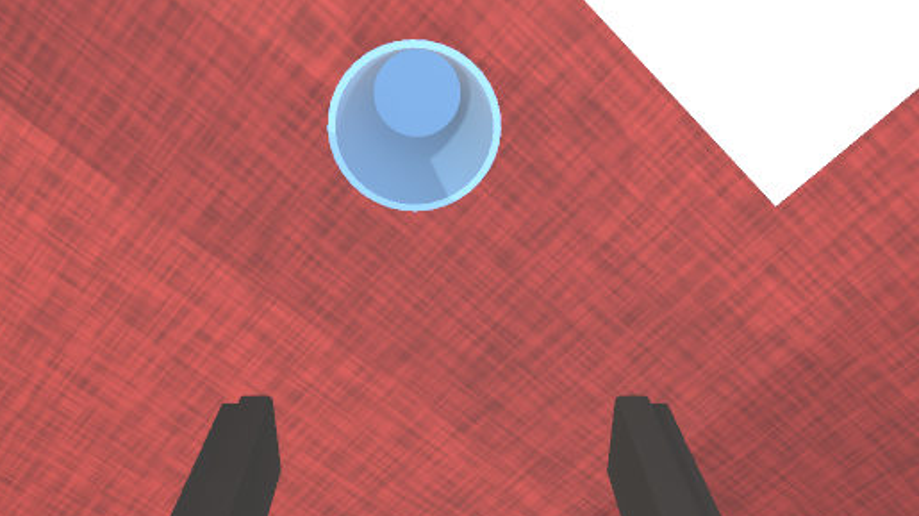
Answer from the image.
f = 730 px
### Estimate how much forward motion is left before the fingertips draw even with the cup. Answer in cm. Use a full sentence.
Counting only the direction the gripper points, the cup is ahead of the jaw tips by 24.1 centimetres.

### How far away from the fingertips is the surface at (671, 172) in cm? Use a full sentence.
The separation between the fingertips and the surface at (671, 172) measures 27.5 centimetres.

### For the next grasp on the cup, shift left or shift right? Use a full sentence.
Horizontally, the cup is offset from the gripper to the left.

